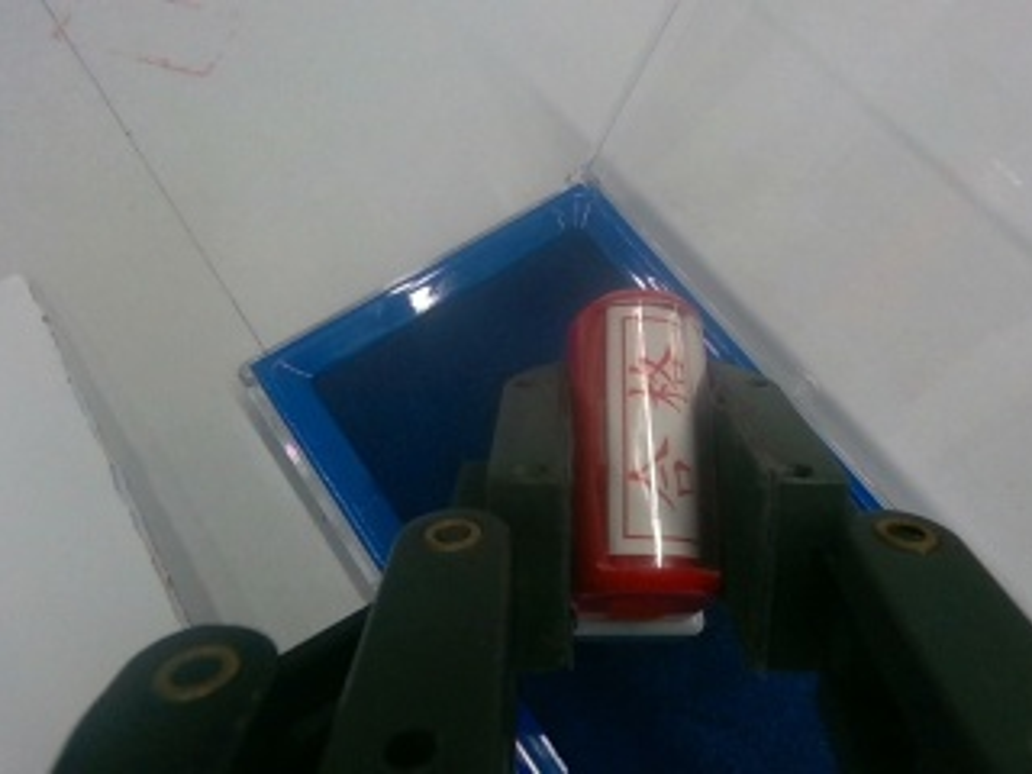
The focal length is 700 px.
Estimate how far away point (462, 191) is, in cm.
17.2
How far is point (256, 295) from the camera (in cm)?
15.6
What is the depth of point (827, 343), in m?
0.17
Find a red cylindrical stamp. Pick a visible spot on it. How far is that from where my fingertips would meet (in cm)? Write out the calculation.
Where the fingertips would meet: pixel (627, 440), depth ≈ 11.2 cm
Red cylindrical stamp: pixel (646, 575), depth ≈ 8.4 cm
Forward = object depth − fingertip depth = 8.4 − 11.2 = -2.8 cm
Right of the fingertips ≈ 0.0 cm
Down from the fingertips ≈ 1.4 cm
Distance = √(forward² + right² + down²) = √((-2.8)² + 0.0² + 1.4²) = 3.1 cm
